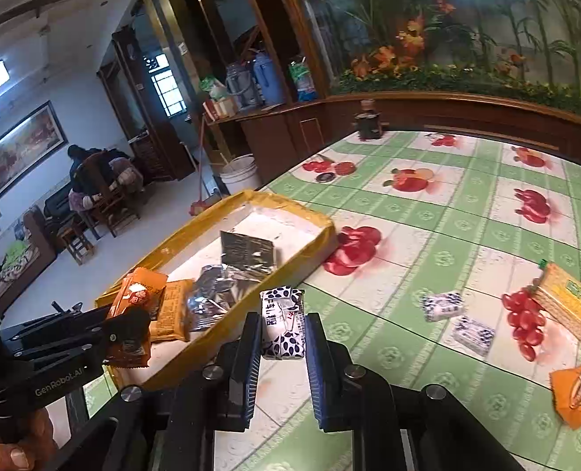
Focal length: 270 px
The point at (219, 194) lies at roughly 256.1 cm from the camera.
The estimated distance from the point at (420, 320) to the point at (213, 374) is 19.7 cm.
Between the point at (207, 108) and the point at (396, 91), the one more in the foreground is the point at (396, 91).
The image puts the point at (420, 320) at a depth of 20.9 cm.
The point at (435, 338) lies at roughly 19.0 cm from the camera.
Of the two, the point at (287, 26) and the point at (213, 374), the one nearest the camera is the point at (213, 374).
